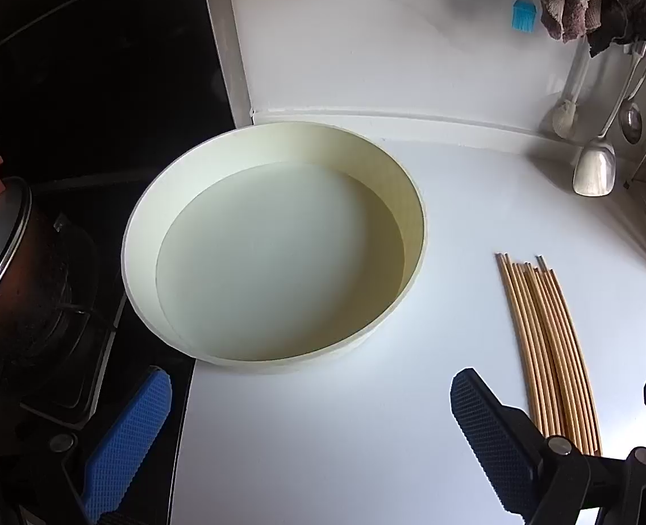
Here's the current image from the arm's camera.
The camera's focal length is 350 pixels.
### How far from the camera would you say point (x=364, y=120) is?
Estimated at 46.5cm.

### Which one is farther, camera-wise: point (x=166, y=464) or point (x=415, y=24)?
Point (x=415, y=24), I'd say.

### Estimate the extra distance from the camera to point (x=271, y=24) compared with point (x=463, y=438).
Approximately 9.7cm.

### how far is point (x=121, y=164) from point (x=271, y=24) in real life
They're about 29.6cm apart.

